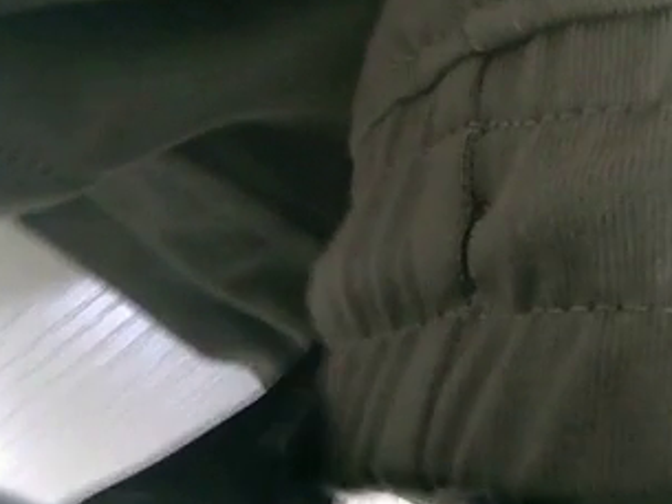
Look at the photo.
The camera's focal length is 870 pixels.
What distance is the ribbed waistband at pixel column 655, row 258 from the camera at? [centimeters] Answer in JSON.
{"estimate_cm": 7.6}
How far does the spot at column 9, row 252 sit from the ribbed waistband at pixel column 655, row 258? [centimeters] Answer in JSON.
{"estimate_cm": 11.2}
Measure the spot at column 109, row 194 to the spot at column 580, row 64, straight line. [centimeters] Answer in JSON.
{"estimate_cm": 9.0}
